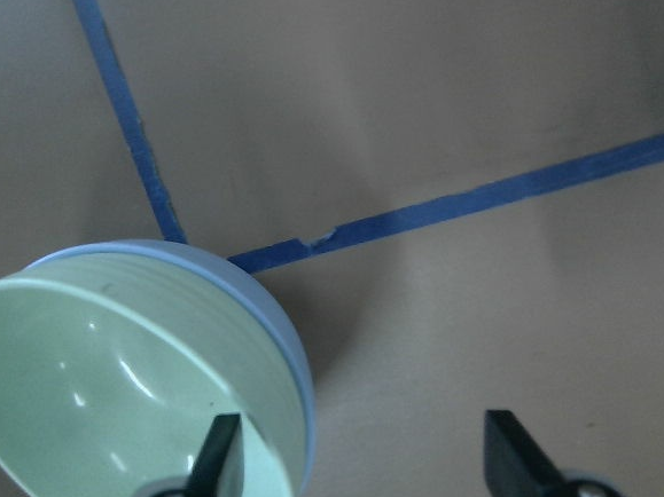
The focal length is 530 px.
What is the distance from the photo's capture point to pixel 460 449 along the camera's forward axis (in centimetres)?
24.3

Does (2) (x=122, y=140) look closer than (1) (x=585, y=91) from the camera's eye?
No

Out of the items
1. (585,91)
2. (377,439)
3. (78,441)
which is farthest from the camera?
(377,439)

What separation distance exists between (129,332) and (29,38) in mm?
135

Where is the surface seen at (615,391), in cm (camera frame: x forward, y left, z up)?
(22.5, -11.8, -6.0)

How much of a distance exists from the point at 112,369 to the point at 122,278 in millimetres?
86

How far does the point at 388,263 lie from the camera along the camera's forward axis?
226 millimetres

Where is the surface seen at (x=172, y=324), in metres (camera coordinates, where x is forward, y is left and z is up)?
(0.152, 0.046, -0.022)

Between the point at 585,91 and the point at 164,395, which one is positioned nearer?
the point at 585,91

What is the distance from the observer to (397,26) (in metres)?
0.202

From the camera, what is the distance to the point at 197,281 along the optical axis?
0.582 ft

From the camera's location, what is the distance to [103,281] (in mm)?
161

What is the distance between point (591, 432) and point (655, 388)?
0.032 meters

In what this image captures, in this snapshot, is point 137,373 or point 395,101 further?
point 137,373

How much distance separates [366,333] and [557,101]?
121mm

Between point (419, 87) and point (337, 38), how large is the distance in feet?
0.121

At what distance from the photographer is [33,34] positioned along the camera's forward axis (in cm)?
22.7

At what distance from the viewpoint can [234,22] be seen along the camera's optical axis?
0.211m

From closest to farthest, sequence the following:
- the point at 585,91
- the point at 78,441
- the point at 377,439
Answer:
the point at 585,91
the point at 78,441
the point at 377,439

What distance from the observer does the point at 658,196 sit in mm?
202

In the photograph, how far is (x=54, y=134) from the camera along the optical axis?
0.777ft

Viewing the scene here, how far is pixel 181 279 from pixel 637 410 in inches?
7.61

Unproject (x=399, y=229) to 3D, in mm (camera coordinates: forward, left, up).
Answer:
(221, -28, 8)
